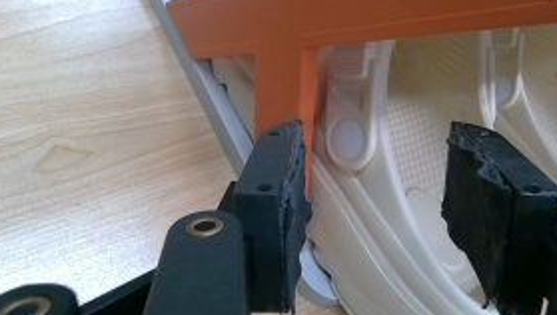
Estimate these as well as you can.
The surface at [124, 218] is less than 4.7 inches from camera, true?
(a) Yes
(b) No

b

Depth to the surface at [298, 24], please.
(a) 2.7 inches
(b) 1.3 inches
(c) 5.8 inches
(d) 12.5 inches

c

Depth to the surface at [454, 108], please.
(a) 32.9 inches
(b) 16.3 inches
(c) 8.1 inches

c

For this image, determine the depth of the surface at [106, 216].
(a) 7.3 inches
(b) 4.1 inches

a

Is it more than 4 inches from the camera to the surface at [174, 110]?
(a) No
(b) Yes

b

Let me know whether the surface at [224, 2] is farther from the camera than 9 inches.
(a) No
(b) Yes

a

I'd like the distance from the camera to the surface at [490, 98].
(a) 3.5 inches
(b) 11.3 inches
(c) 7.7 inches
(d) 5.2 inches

c

